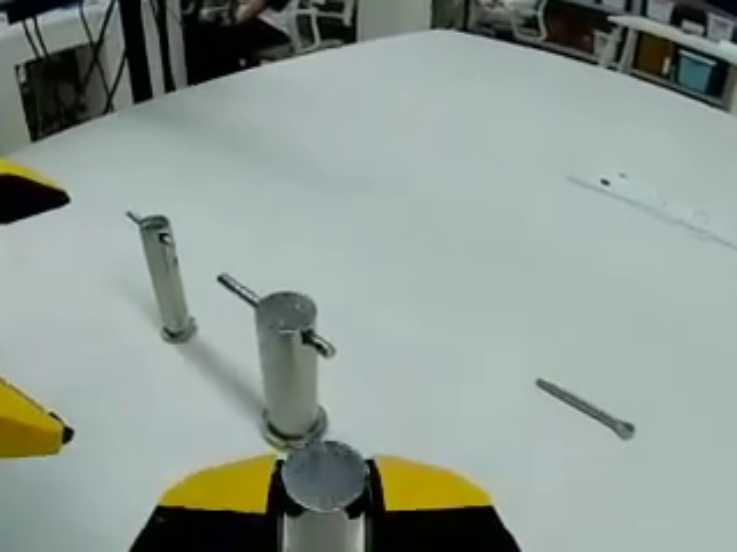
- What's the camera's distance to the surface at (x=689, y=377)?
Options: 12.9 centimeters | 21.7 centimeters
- 21.7 centimeters
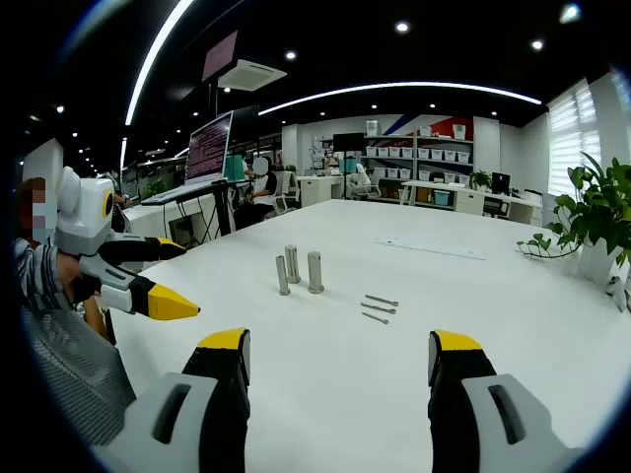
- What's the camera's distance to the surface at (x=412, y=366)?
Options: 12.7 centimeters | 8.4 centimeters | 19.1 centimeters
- 19.1 centimeters
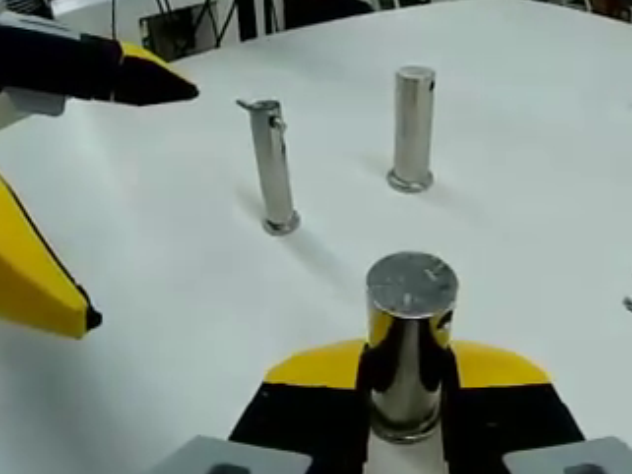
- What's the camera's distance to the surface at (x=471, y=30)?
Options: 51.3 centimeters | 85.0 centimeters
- 51.3 centimeters
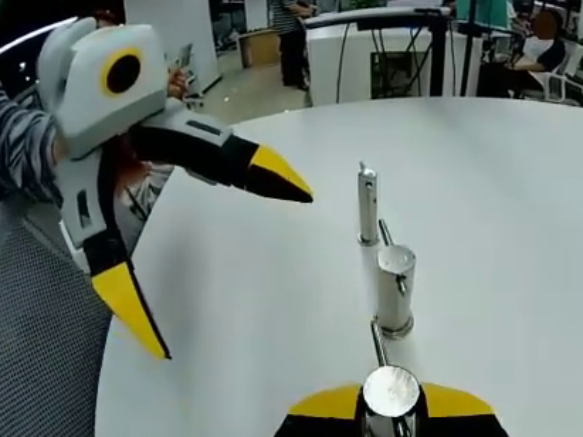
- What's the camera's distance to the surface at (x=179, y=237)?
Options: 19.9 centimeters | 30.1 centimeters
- 30.1 centimeters
